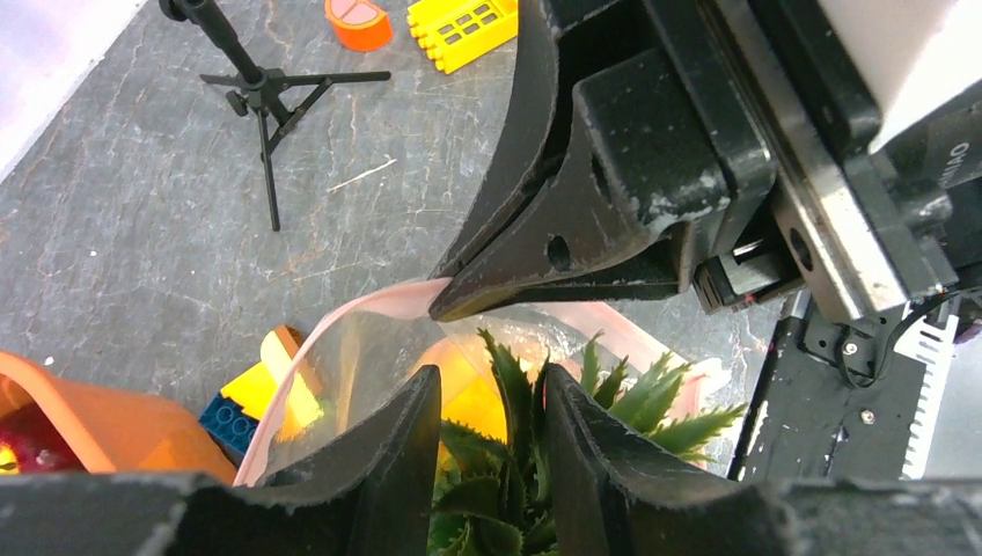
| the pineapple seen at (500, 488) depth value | 15 cm |
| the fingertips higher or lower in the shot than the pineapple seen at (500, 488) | higher |
